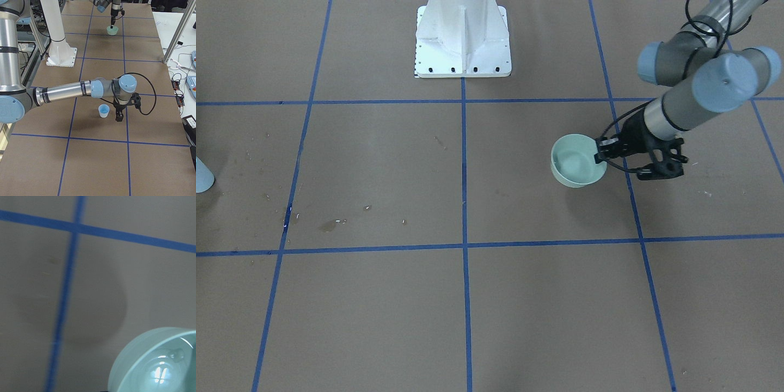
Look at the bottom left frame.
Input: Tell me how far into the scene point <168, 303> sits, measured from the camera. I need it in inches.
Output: Depth: 10.6 in.
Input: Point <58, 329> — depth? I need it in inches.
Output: Its depth is about 9.4 in.
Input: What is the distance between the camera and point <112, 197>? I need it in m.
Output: The camera is 0.229 m from point <112, 197>.
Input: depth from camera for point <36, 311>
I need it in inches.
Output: Around 9.1 in.
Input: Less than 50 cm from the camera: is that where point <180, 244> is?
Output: Yes
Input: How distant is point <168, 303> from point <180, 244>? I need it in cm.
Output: I'd say 7.9 cm.
